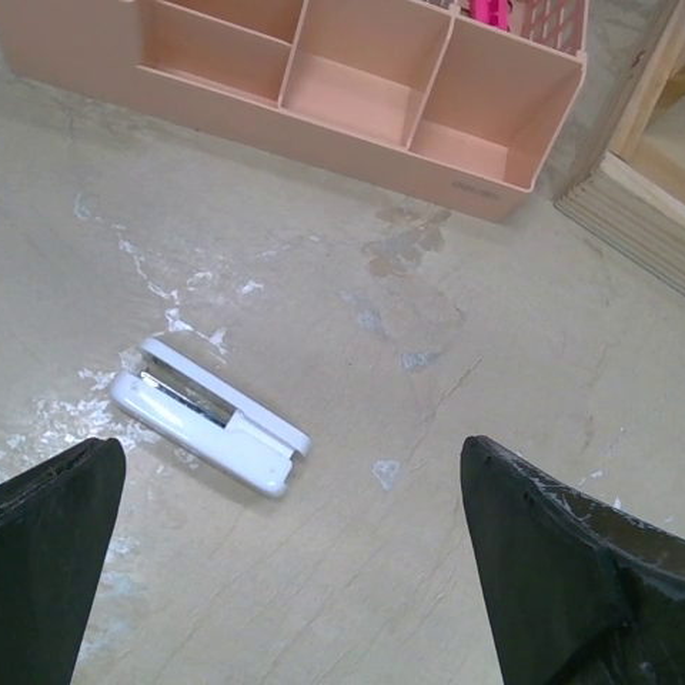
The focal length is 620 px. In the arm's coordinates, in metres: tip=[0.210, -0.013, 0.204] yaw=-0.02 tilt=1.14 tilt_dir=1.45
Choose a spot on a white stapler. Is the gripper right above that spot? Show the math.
White stapler: pixel (184, 403)
Where the gripper would land: (229, 497)
Error right in the picture: about -0.027 m
Error up in the picture: about 0.045 m
Picture right, in the arm's axes = (cos(yaw), sin(yaw)) = (cos(-0.02), sin(-0.02)) = (1.000, -0.020)
Picture up, in the arm's axes = (-sin(yaw), cos(yaw)) = (0.020, 1.000)
Move = error right * picture right + error up * picture up = -0.027 * (1.000, -0.020) + 0.045 * (0.020, 1.000) = (-0.026, 0.046) m
Target = tip + move = (0.210, -0.013) + (-0.026, 0.046) = (0.184, 0.033) m
Distance to move = sqrt((-0.026)^2 + 0.046^2) = 0.053 m
Lined up (within 0.02 m)? 0.053 >= 0.02, so no
